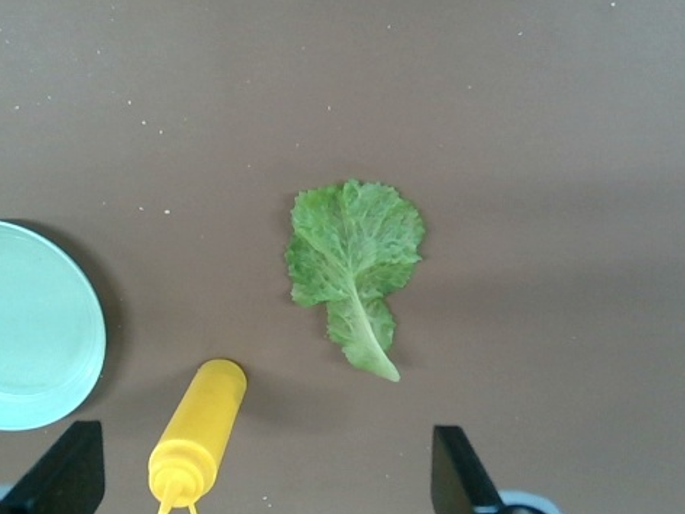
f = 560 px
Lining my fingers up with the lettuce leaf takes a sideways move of 47 mm right.
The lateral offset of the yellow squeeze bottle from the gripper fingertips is 70 mm left.
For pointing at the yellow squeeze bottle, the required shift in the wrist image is down.
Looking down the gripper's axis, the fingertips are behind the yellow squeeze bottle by 193 mm.
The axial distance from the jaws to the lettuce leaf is 301 mm.
